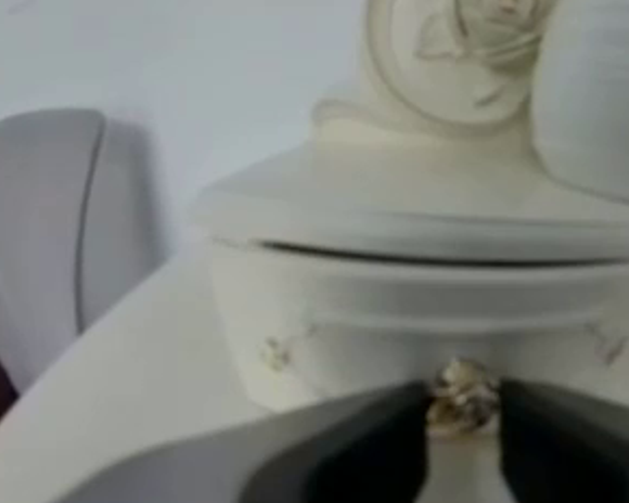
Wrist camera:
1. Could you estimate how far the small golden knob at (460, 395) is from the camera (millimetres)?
94 millimetres
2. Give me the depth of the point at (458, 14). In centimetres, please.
15 centimetres
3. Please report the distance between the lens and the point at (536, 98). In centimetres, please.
11 centimetres
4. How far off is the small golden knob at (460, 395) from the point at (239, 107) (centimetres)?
27 centimetres
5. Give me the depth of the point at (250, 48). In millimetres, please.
252 millimetres
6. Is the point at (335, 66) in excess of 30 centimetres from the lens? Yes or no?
no
